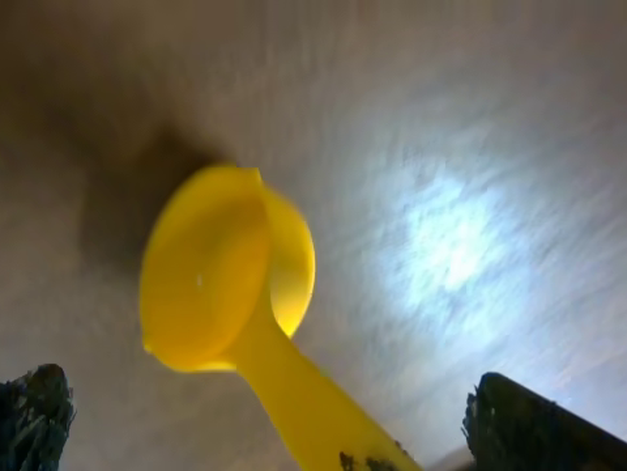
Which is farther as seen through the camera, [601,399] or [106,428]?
[601,399]

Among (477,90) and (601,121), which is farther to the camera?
(601,121)

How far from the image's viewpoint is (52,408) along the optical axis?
0.275 ft

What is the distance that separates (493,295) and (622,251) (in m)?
0.071

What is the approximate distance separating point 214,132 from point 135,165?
0.032 metres

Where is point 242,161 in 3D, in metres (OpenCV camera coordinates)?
(-0.027, -0.028, 0.160)

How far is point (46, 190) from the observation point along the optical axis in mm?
144

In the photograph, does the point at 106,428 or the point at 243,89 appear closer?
the point at 243,89

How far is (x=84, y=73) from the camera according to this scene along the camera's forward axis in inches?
5.33

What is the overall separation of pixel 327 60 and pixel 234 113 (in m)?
0.039

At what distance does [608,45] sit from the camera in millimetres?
183

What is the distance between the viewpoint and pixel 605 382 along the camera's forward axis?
0.259 m

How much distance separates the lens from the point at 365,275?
19.1cm

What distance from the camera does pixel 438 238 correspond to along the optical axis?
195 mm

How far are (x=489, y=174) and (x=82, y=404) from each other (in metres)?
0.204

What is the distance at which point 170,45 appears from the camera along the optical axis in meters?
0.140

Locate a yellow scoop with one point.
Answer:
(220,283)

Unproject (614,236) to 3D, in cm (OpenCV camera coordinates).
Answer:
(14.6, 0.0, 22.0)
